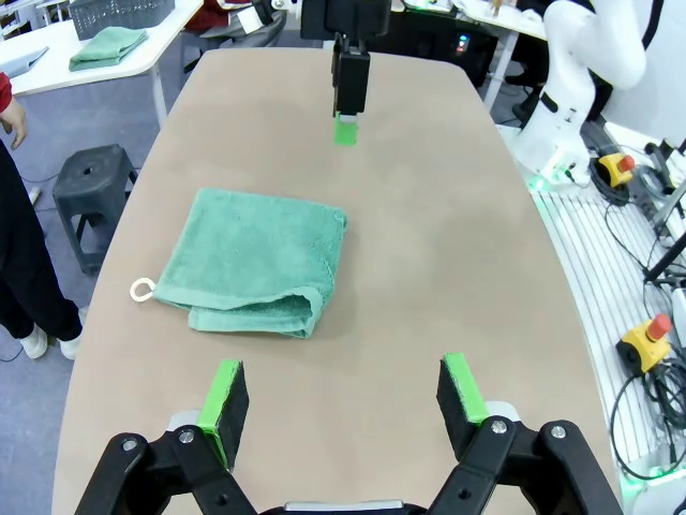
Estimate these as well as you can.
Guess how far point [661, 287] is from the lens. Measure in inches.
about 26.5 in
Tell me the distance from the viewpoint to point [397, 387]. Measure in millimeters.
about 371 mm
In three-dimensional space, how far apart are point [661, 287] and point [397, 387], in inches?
about 29.4 in
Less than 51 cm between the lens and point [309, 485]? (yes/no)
yes
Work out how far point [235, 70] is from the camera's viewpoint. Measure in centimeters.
about 70.9 cm
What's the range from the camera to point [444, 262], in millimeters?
about 469 mm
